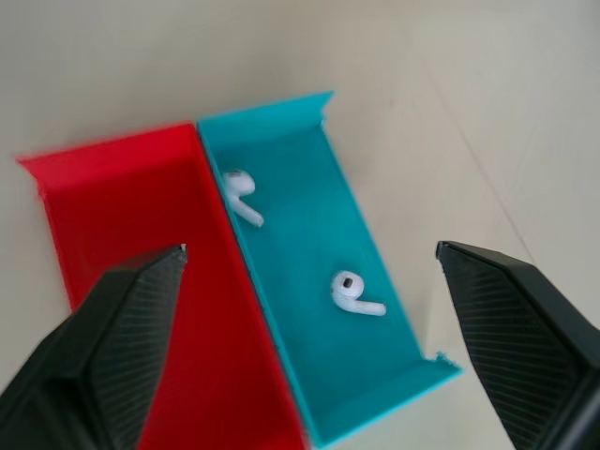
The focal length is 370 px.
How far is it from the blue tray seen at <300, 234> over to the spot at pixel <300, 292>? Approx. 40 millimetres.
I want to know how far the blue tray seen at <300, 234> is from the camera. Approx. 258 millimetres.
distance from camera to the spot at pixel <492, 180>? Approx. 318 millimetres.
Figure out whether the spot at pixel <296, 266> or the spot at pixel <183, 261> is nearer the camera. The spot at pixel <183, 261>.
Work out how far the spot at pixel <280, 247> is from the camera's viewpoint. Approx. 251 millimetres.
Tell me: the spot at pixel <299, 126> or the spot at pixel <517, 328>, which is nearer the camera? The spot at pixel <517, 328>.
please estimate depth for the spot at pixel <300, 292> Approx. 244 millimetres.
